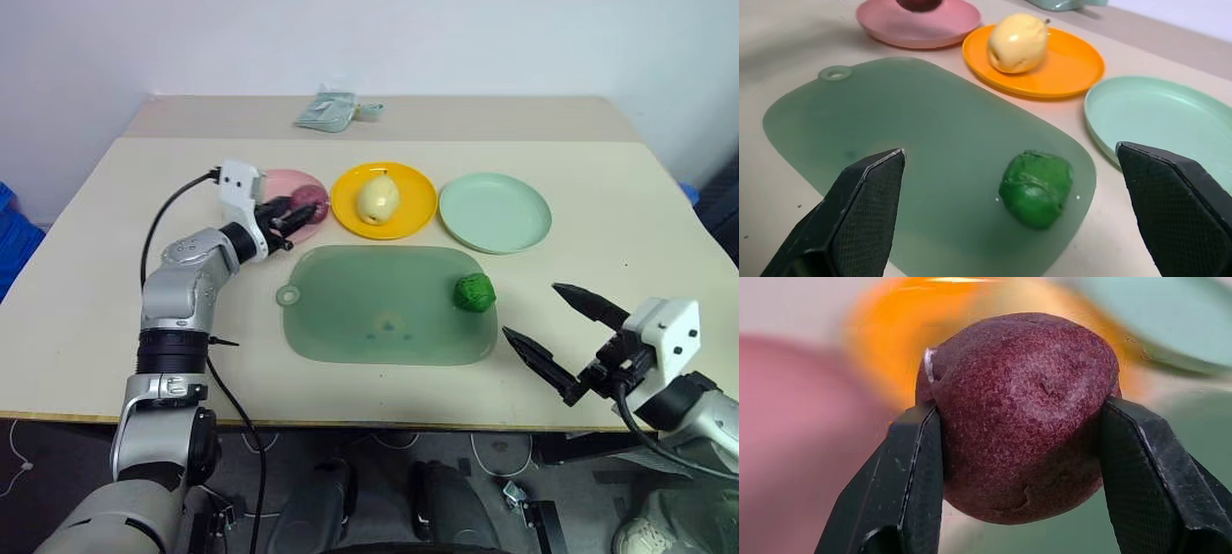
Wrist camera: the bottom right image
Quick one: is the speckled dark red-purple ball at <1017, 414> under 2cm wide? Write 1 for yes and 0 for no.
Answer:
0
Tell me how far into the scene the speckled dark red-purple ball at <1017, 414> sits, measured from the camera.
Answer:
Approx. 9cm
